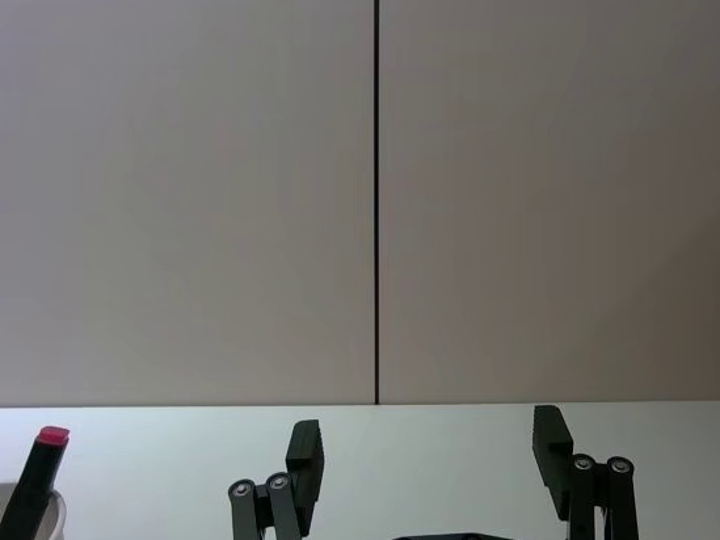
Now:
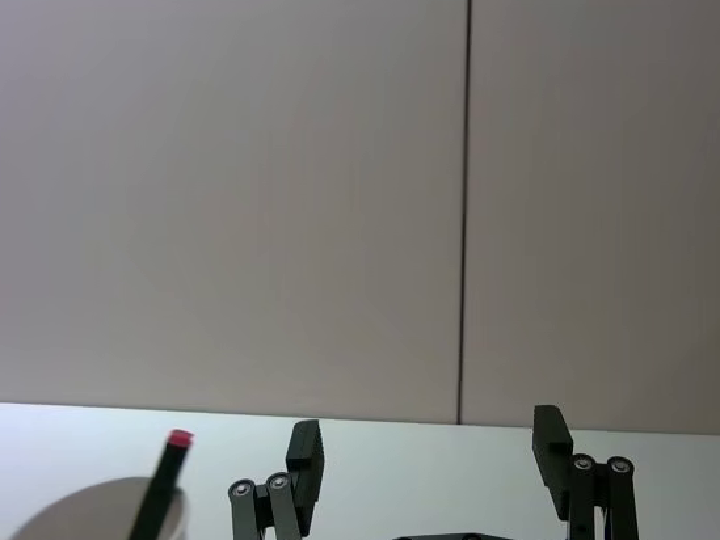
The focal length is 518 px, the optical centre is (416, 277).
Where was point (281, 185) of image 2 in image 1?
[179, 158]
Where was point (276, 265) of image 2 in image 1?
[176, 245]
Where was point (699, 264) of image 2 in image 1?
[604, 239]
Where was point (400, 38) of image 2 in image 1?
[306, 3]
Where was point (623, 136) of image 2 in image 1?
[532, 113]
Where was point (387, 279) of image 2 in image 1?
[298, 258]
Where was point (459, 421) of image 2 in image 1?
[377, 401]
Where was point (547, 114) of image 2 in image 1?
[458, 89]
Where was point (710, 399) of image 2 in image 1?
[614, 369]
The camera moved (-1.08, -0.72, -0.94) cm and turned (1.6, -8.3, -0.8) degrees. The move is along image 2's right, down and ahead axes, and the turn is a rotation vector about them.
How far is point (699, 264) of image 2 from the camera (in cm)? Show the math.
In image 1: (604, 239)
Lens distortion: small
Without the rotation = (604, 239) rotated by (-1.6, 8.3, 0.8) degrees = (694, 255)
Shift in y = 255 − 264 = -9 px, too small to triangulate
Depth ≈ 45.6 cm
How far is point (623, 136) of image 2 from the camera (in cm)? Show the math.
In image 1: (532, 113)
Lens distortion: small
Without the rotation = (532, 113) rotated by (-1.6, 8.3, 0.8) degrees = (615, 124)
Shift in y = 124 − 136 = -12 px
Pixels from centre = 124 − 277 = -153 px
Depth = (focal length × move down − pixels from centre × move ahead) / shift = (518 × (-0.72) − (-153) × (-0.94)) / (-12) = (-372.96 − 143.82) / (-12) = -516.78 / (-12) = 43.1 cm
